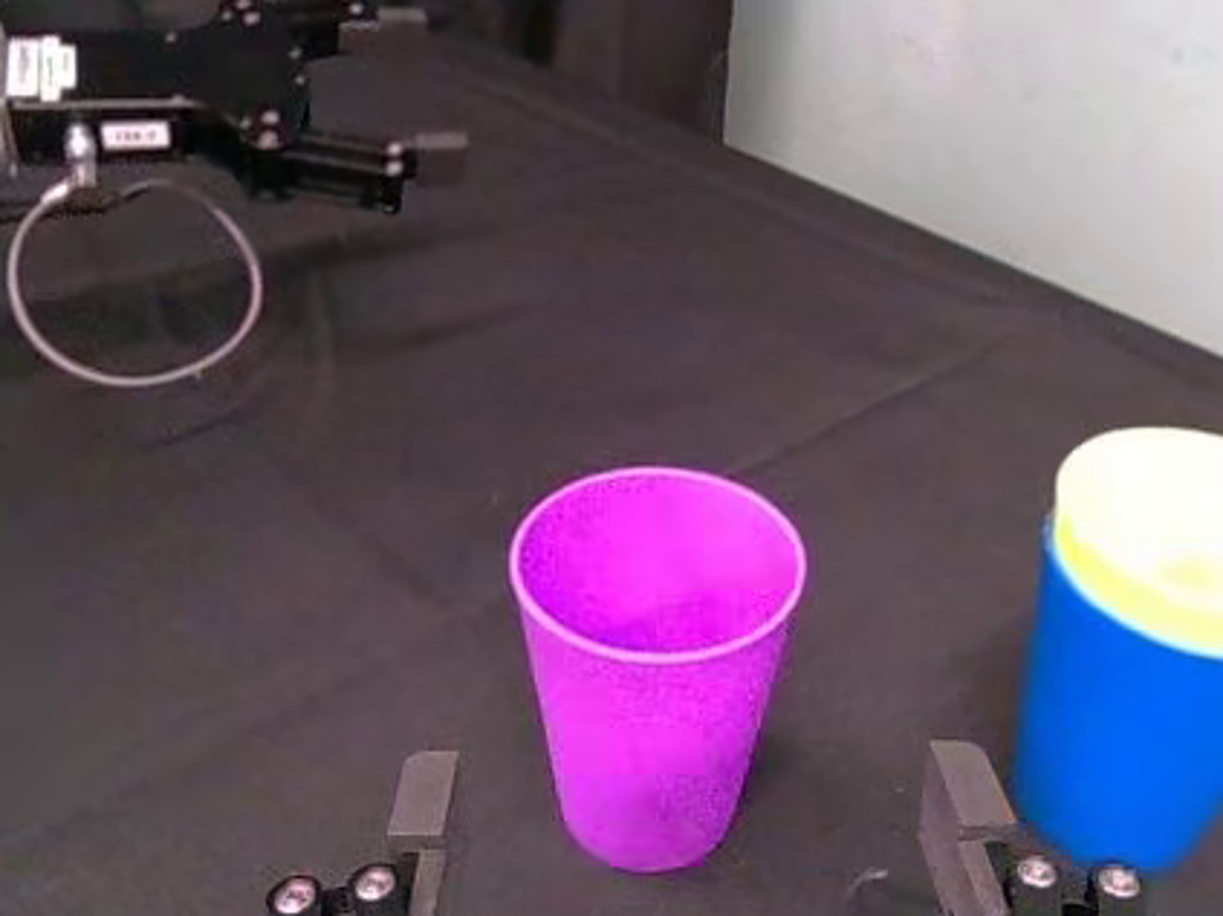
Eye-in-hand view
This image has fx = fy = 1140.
gripper aperture needed for the purple cup @ <657, 576>? Give it in millimeters. About 54 mm across.
real length of the purple cup @ <657, 576>? Give it in millimeters. I'd say 93 mm.
If I'm looking through this camera, how far away is the purple cup @ <657, 576>? Give it in millimeters. I'd say 286 mm.
